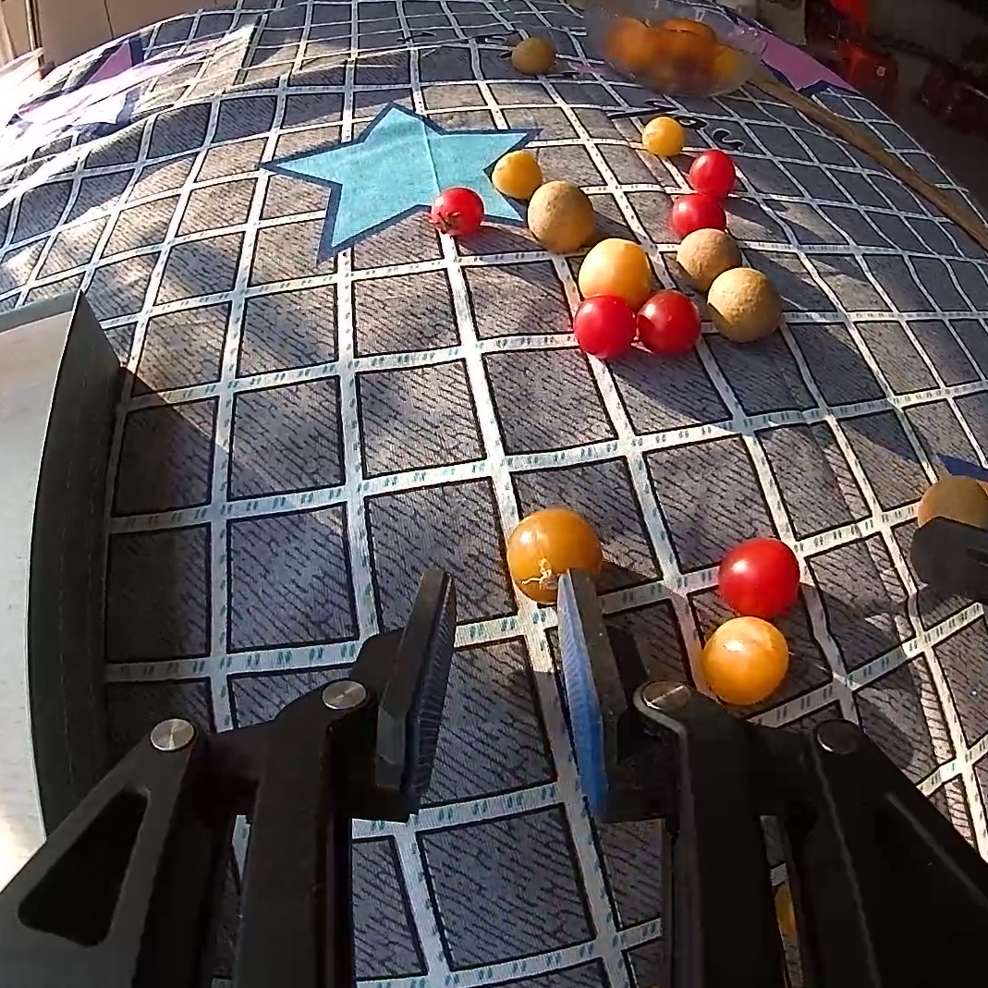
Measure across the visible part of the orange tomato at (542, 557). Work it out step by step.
Actual size ~ 2.2 cm
Edges: (510, 577), (591, 527)
Size in the image = sqrt((591 - 510)**2 + (577 - 527)**2) = 95 px
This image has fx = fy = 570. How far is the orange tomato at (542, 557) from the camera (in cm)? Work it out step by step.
Distance = focal length * actual size / size in the image = 570 * 2.2 / 95 = 13.2 cm
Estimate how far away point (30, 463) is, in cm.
13.8
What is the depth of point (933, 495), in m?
0.13
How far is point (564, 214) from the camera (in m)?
0.19
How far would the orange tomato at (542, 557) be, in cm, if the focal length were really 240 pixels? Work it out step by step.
Distance = focal length * actual size / size in the image = 240 * 2.2 / 95 = 5.6 cm
